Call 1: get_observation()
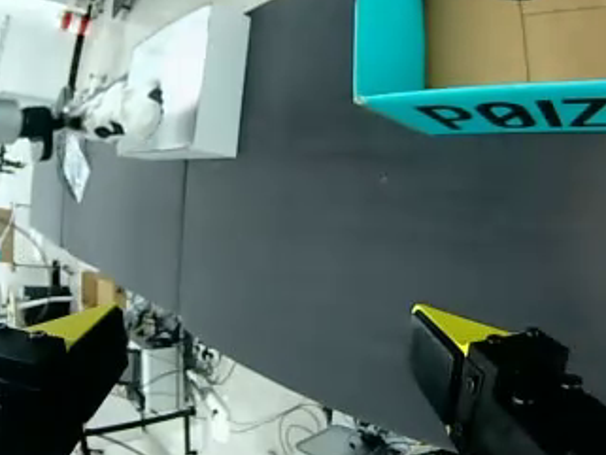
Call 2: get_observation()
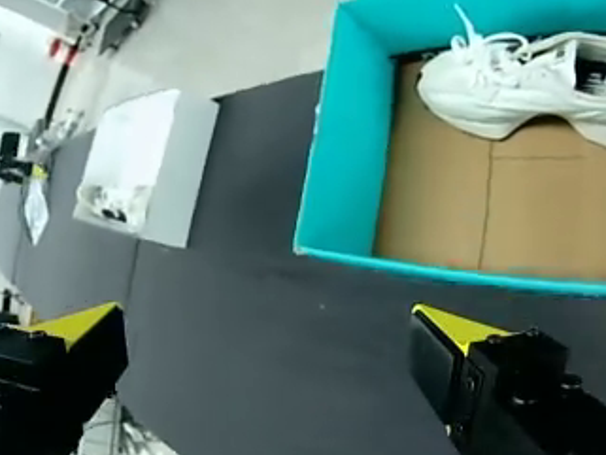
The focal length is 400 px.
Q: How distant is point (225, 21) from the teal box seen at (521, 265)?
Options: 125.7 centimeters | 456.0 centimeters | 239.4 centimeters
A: 239.4 centimeters
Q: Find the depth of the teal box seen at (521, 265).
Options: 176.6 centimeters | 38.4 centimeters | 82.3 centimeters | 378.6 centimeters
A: 38.4 centimeters
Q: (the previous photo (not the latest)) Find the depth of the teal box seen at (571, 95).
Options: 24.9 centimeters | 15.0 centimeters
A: 24.9 centimeters
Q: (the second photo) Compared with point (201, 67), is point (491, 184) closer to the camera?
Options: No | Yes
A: Yes
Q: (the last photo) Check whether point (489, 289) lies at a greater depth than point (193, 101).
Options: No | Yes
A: No
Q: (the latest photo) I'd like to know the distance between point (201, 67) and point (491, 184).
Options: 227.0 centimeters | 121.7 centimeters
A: 227.0 centimeters
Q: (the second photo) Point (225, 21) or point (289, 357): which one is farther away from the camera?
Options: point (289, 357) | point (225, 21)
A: point (225, 21)
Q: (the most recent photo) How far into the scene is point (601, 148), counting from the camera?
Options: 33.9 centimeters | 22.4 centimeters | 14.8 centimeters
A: 33.9 centimeters
